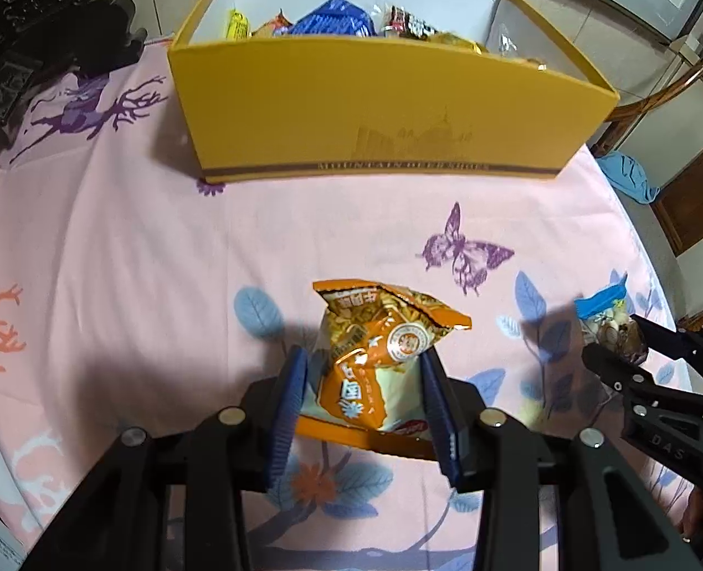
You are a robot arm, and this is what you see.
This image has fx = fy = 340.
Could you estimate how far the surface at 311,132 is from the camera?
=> about 20.1 cm
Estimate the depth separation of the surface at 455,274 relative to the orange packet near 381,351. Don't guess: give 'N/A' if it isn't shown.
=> about 12.6 cm
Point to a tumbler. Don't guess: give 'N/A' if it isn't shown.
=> N/A
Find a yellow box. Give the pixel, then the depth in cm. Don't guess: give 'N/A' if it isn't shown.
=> 383,108, 19.0 cm
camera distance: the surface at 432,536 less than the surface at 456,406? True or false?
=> false
